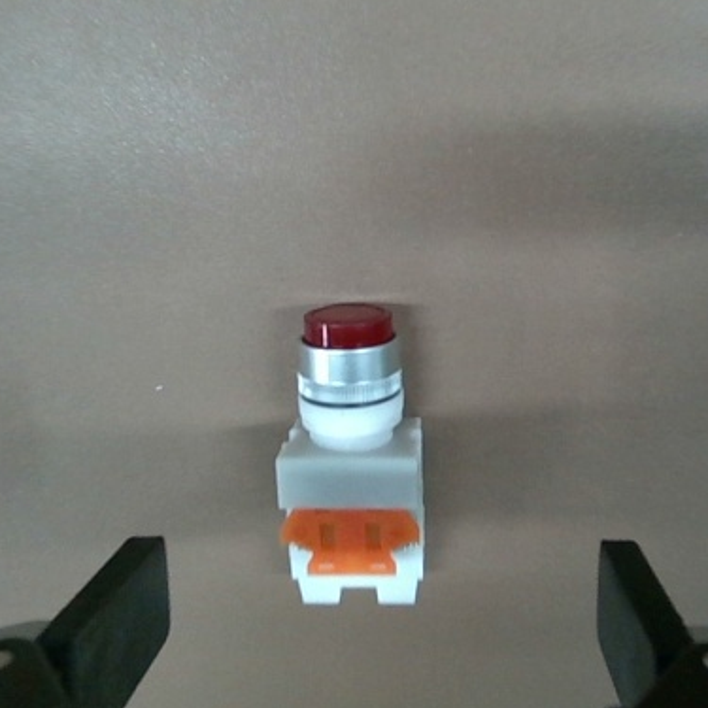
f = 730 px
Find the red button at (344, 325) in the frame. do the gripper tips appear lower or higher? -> lower
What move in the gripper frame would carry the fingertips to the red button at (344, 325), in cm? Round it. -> left by 1; up by 6; forward by 2
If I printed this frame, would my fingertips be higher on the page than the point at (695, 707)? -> yes
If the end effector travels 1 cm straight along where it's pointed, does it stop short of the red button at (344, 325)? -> yes
